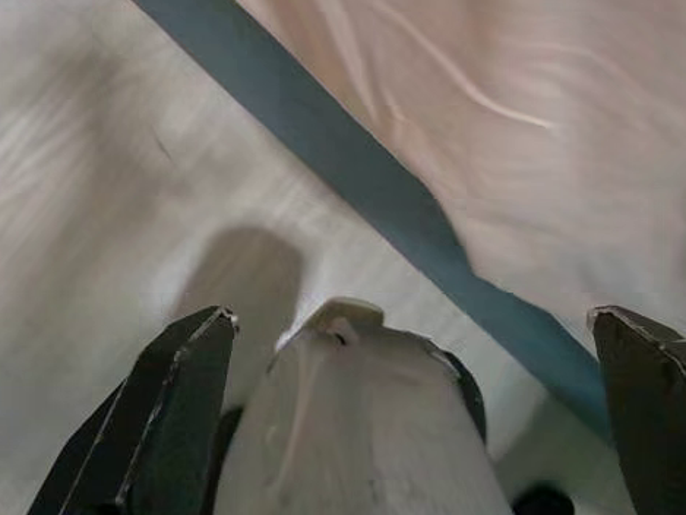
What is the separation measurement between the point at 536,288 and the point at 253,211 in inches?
12.87

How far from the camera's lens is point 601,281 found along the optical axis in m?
0.223

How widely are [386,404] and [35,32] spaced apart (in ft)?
1.506

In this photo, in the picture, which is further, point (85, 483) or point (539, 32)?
point (539, 32)

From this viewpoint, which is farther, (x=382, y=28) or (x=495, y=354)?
(x=495, y=354)

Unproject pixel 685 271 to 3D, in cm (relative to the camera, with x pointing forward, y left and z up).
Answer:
(19.4, -11.6, -0.5)

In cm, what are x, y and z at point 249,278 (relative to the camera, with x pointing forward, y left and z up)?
(53.1, 8.2, -1.8)

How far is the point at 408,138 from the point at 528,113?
6.1 cm

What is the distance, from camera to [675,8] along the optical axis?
13.9 centimetres

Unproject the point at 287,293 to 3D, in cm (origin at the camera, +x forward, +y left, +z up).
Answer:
(53.1, 4.8, -3.1)

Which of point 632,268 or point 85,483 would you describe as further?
point 632,268

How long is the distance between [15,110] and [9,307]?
0.519ft

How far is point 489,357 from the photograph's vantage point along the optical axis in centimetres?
54.5

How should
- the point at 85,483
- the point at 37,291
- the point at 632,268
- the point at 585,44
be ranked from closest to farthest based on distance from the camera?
the point at 85,483
the point at 585,44
the point at 632,268
the point at 37,291

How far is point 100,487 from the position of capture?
7.0 centimetres

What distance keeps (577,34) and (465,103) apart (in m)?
0.053

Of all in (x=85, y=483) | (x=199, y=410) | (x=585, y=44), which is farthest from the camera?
(x=585, y=44)

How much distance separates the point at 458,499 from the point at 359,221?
392 millimetres

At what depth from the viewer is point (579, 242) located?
0.212m

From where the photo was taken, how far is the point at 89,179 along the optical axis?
0.501 metres

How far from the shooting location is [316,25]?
252 mm

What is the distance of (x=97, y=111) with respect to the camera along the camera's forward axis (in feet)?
1.640

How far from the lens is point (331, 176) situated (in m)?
0.521
